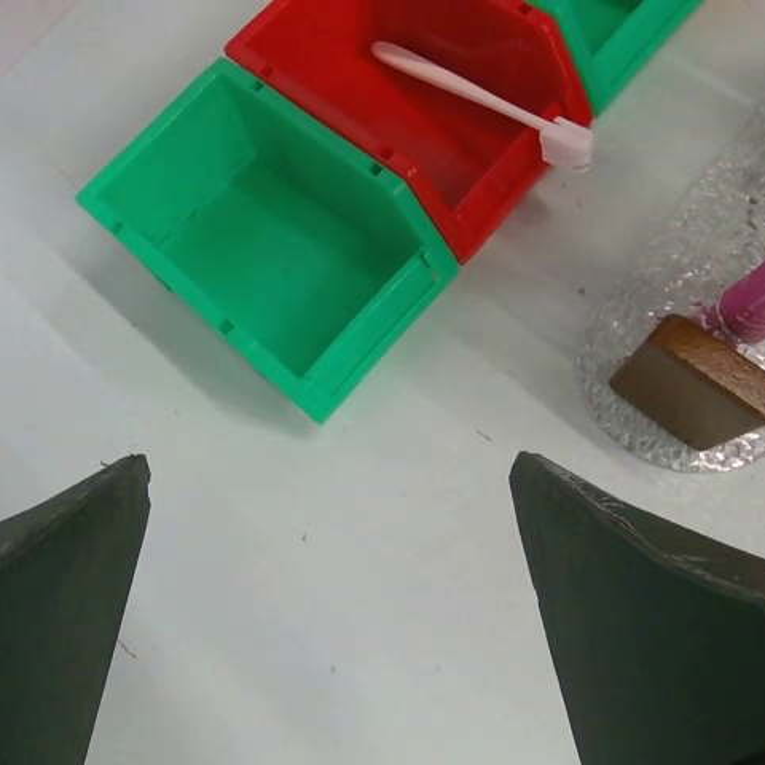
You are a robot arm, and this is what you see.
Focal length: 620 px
The physical length of the green plastic bin at pixel (x=286, y=235) comes to roughly 186 millimeters.
The green plastic bin at pixel (x=286, y=235) is roughly 118 millimeters across.
The picture puts the green plastic bin at pixel (x=286, y=235) at a depth of 410 millimeters.
